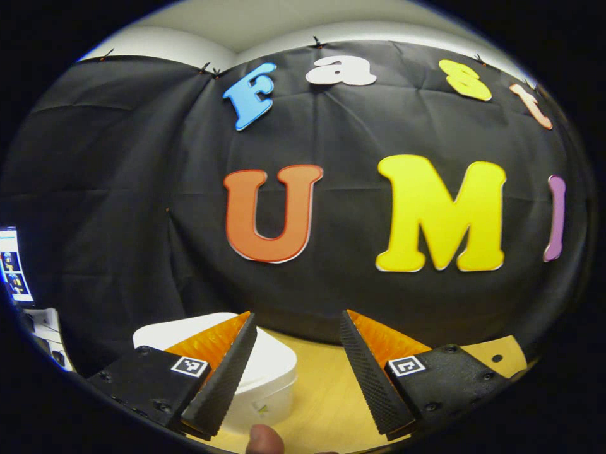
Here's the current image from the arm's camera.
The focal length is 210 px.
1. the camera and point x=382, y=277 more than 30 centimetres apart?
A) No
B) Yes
B) Yes
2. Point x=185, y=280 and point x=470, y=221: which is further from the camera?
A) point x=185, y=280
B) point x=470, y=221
A) point x=185, y=280
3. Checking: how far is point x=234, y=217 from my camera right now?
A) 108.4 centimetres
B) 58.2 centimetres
B) 58.2 centimetres
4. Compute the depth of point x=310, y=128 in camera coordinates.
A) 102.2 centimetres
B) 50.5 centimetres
B) 50.5 centimetres
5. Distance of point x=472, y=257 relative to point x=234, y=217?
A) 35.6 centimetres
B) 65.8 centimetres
B) 65.8 centimetres
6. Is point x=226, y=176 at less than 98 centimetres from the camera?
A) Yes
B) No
A) Yes
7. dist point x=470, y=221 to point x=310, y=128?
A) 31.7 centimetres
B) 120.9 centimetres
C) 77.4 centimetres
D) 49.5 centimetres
D) 49.5 centimetres
